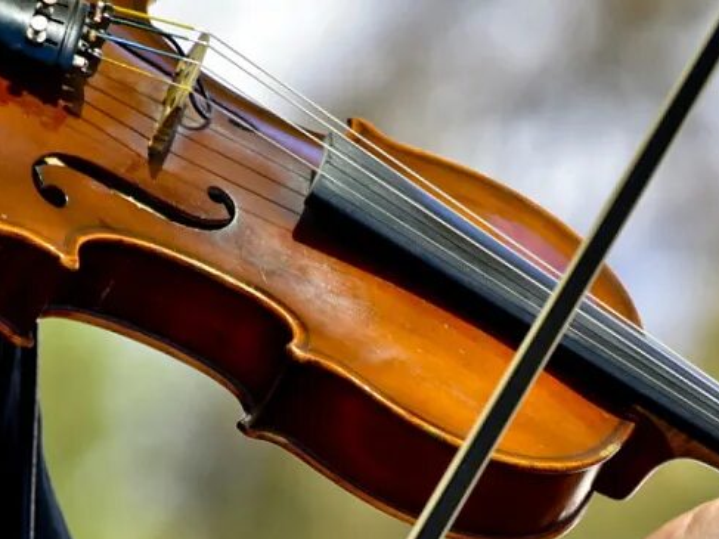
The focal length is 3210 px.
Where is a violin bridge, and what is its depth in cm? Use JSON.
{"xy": [174, 104], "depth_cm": 98.4}
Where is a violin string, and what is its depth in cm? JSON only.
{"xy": [471, 214], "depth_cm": 103.4}
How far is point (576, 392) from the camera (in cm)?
97.0
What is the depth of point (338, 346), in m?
0.950
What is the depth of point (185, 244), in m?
0.946
